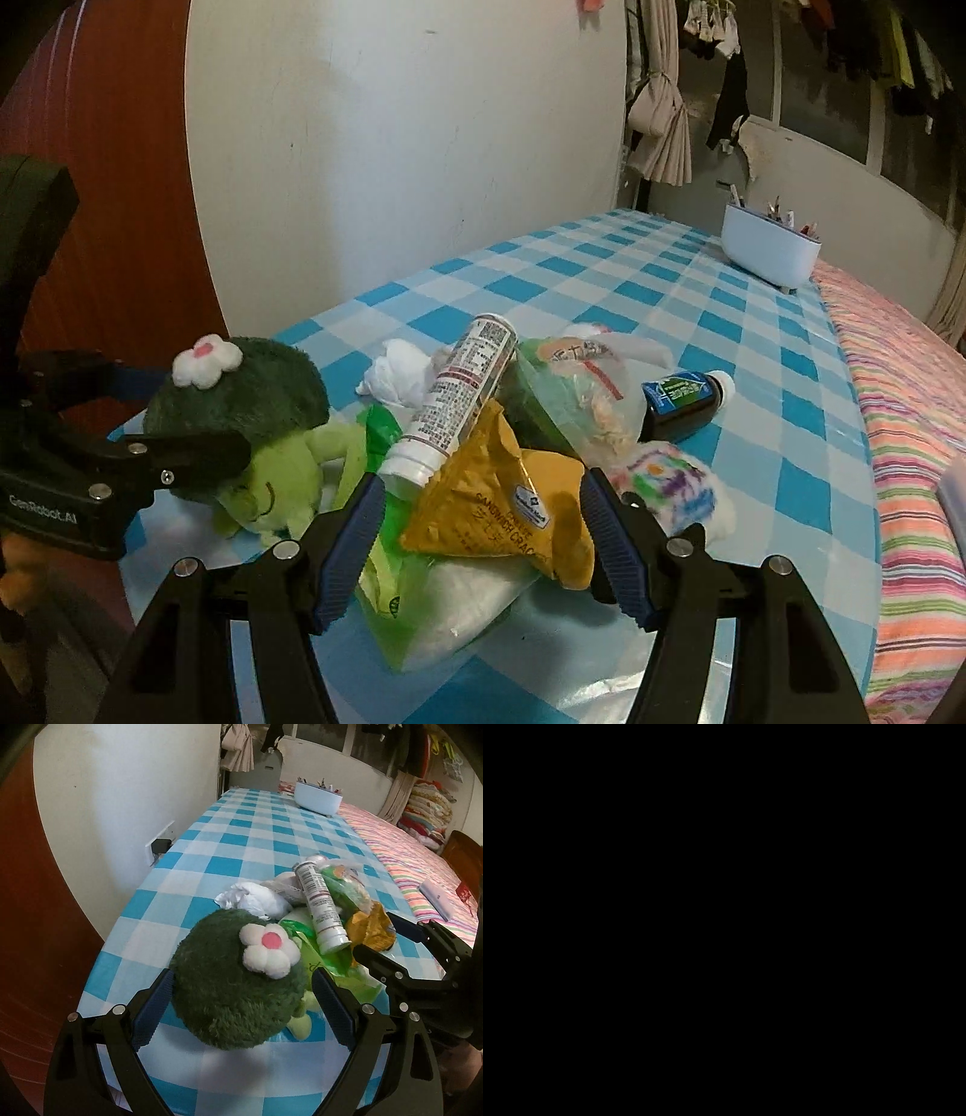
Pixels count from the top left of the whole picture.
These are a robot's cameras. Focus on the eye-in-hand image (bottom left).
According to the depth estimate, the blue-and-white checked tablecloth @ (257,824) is 18.0 inches from the camera.
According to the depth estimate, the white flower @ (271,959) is 3.4 inches from the camera.
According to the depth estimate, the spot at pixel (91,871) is 12.6 inches from the camera.
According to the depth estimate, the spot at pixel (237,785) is 65.0 inches from the camera.
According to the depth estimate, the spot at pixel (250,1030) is 3.4 inches from the camera.
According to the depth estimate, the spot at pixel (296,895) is 8.4 inches from the camera.
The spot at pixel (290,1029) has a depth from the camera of 5.8 inches.
